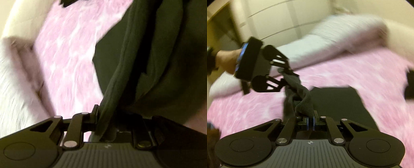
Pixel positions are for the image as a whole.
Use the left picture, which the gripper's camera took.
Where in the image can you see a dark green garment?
(169, 46)

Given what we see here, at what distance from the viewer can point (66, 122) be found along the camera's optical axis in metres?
0.095

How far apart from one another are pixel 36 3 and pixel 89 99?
0.737m

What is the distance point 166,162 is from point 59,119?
0.081 metres

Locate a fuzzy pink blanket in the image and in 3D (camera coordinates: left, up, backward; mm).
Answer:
(69, 51), at (132, 127, -474)

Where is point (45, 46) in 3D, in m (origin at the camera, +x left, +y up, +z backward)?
(0.338, 0.211, -0.657)

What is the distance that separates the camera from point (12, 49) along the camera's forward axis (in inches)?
24.88

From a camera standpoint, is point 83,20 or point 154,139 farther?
point 83,20

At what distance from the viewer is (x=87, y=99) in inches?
15.15

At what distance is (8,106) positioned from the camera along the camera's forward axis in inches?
17.71

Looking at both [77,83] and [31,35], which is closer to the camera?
[77,83]

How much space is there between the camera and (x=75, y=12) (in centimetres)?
48.8

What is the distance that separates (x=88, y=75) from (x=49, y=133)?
0.324 meters

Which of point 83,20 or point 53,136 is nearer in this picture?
point 53,136

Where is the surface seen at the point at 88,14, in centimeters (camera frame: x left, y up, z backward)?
(6.0, 26.1, -42.6)

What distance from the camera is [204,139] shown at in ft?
0.180

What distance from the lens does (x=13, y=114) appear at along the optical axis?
44.0cm

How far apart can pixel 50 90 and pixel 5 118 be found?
11.44 inches

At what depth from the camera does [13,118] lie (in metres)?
0.443
